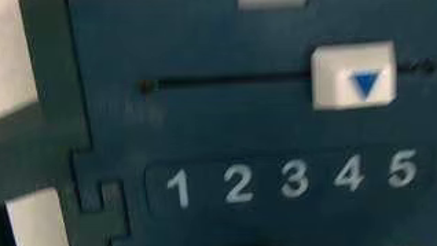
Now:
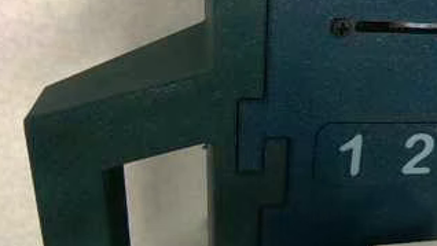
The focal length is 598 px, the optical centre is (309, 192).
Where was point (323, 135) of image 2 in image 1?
[149, 175]
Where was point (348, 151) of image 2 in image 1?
[175, 187]
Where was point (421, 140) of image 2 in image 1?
[237, 172]
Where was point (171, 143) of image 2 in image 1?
[21, 192]
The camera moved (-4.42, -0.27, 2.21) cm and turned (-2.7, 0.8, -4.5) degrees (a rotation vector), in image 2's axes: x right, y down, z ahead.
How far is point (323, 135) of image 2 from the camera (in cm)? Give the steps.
Same point in image 1: (149, 175)
Lens distortion: small
Without the rotation = (149, 175) rotated by (2.7, -0.8, 4.5) degrees = (142, 134)
Disparity in x = 142 - 323 = -181 px
Pixels from centre = 142 - 309 = -167 px
Depth = (focal length · move right - pixels from centre · move ahead) / disparity = (598 · (-4.42) - (-167) · 2.21) / (-181) = (-2643.16 - (-369.07)) / (-181) = -2274.09 / (-181) = 12.6 cm
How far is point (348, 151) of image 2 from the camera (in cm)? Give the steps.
Same point in image 1: (175, 187)
Lens distortion: small
Without the rotation = (175, 187) rotated by (2.7, -0.8, 4.5) degrees = (168, 148)
Disparity in x = 168 - 348 = -180 px
Pixels from centre = 168 - 309 = -141 px
Depth = (focal length · move right - pixels from centre · move ahead) / disparity = (598 · (-4.42) - (-141) · 2.21) / (-180) = (-2643.16 - (-311.61)) / (-180) = -2331.55 / (-180) = 13.0 cm
